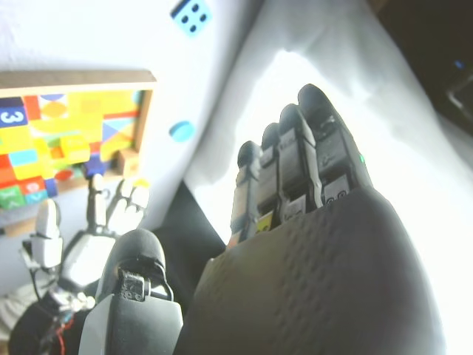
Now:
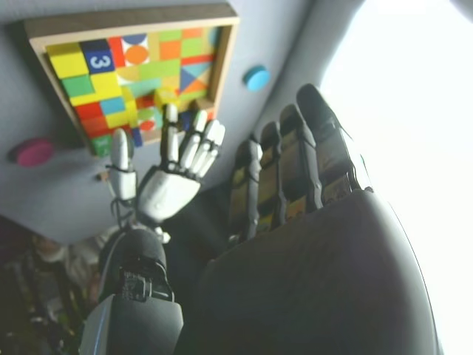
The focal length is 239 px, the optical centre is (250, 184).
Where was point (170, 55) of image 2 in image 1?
[91, 111]
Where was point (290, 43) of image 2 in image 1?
[212, 104]
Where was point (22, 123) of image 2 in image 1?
out of view
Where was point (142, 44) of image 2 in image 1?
[60, 101]
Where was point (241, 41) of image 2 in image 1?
[165, 101]
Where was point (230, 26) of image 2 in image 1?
[152, 90]
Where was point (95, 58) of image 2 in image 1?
[6, 113]
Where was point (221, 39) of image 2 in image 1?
[144, 99]
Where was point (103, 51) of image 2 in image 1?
[16, 107]
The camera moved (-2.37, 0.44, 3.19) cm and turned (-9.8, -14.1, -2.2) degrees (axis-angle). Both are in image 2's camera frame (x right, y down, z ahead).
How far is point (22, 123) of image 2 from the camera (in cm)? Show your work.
Match in image 1: out of view, so can't triangulate
Depth by eye ≈ 29.9 cm
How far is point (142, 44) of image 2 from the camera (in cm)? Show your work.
Match in image 1: (60, 101)
Lens distortion: small
Corrected for the turn = (60, 101) rotated by (9.8, 14.1, 2.2) degrees = (136, 62)
Shift in y = 62 − 44 = 18 px
Pixels from centre = 62 − 184 = -122 px
Depth = (focal length × move down − pixels from centre × move ahead) ÷ shift = (239 × 0.44 − (-122) × 3.19) ÷ 18 = (105.16 − (-389.18)) ÷ 18 = 494.34 ÷ 18 = 27.5 cm
